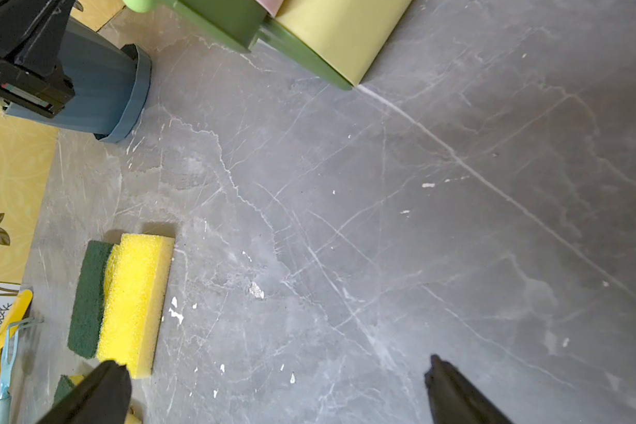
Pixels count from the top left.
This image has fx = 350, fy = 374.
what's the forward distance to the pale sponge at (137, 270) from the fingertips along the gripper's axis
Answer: 0.197 metres.
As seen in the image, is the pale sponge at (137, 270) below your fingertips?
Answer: No.
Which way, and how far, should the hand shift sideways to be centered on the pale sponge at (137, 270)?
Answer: 0.125 metres to the left.
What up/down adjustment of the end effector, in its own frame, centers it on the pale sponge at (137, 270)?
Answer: 0.131 metres down.
